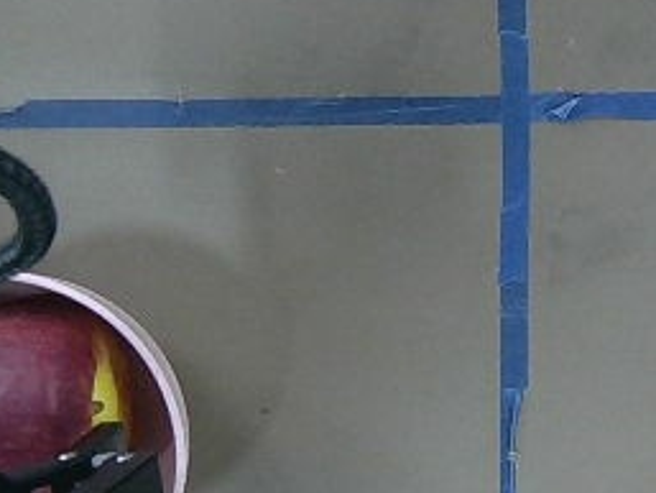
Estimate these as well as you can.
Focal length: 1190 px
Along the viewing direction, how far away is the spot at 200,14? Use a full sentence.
The spot at 200,14 appears at a camera distance of 423 millimetres.

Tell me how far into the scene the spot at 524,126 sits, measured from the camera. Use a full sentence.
In camera coordinates, the spot at 524,126 has a depth of 412 millimetres.

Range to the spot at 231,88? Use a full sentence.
The estimated depth of the spot at 231,88 from the camera is 424 millimetres.

